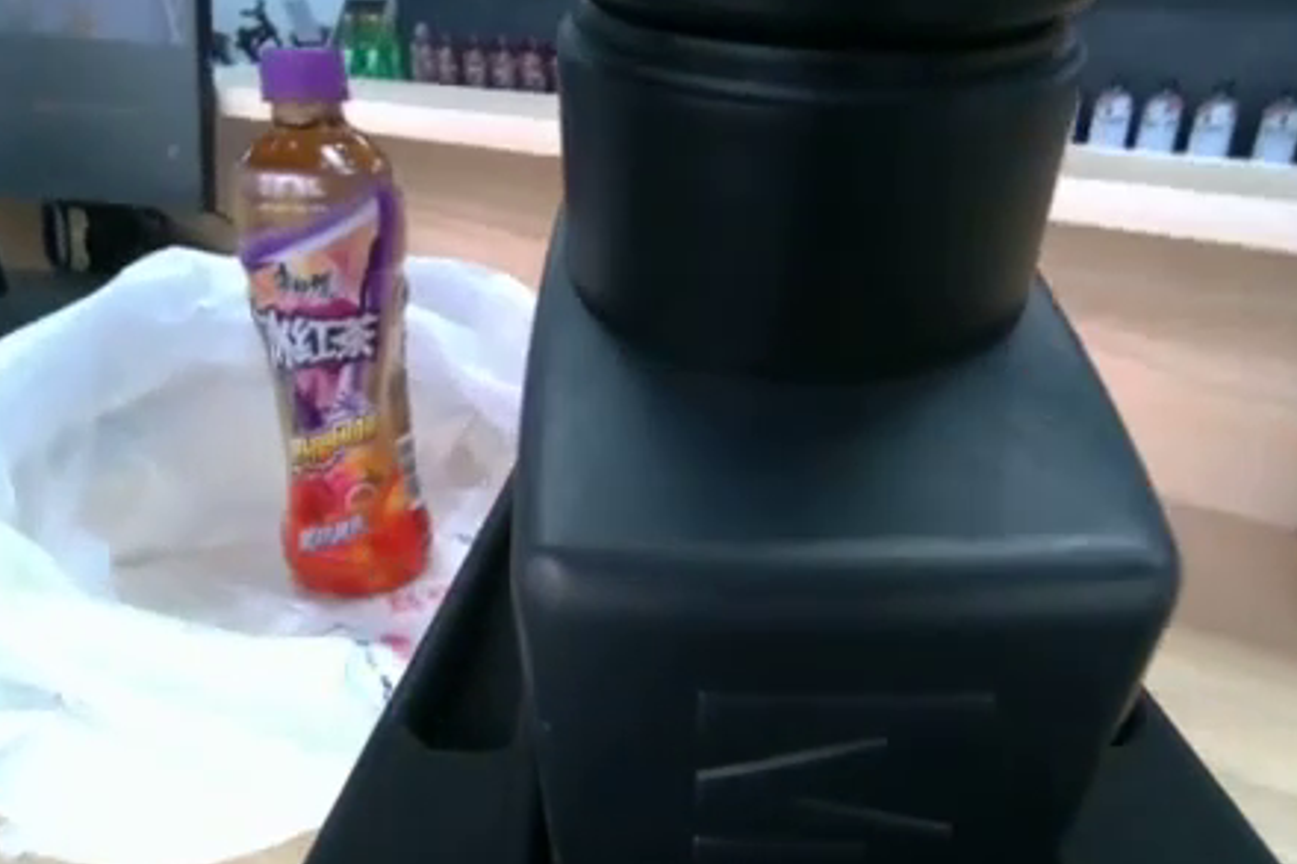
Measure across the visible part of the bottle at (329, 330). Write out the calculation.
Actual span ~ 21.8 cm
Edge pixels: (306, 48), (351, 594)
Span in pixels = sqrt((351 - 306)**2 + (594 - 48)**2) = 548 px
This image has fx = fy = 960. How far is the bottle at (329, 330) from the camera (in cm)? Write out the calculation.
Distance from the camera = focal length * actual span / span in pixels = 960 * 21.8 / 548 = 38.2 cm
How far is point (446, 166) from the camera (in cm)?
68.0
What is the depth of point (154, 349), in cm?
43.6
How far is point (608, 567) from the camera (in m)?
0.053
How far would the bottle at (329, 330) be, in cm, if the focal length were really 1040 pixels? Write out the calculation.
Distance from the camera = focal length * actual span / span in pixels = 1040 * 21.8 / 548 = 41.4 cm
